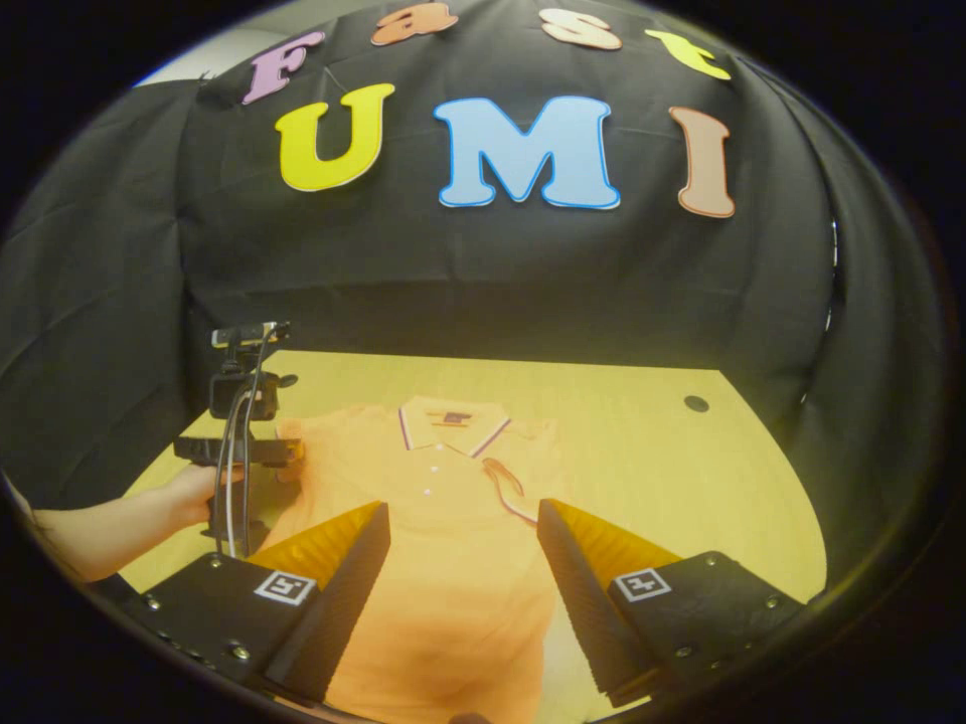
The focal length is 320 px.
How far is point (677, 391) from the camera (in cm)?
52.3
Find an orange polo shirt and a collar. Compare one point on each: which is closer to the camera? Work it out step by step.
Orange polo shirt: pixel (473, 566), depth: about 27.6 cm
Collar: pixel (424, 410), depth: about 50.4 cm
Depths: 27.6 < 50.4
Closer to the camera: orange polo shirt
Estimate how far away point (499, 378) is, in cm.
59.9
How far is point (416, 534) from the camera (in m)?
0.313
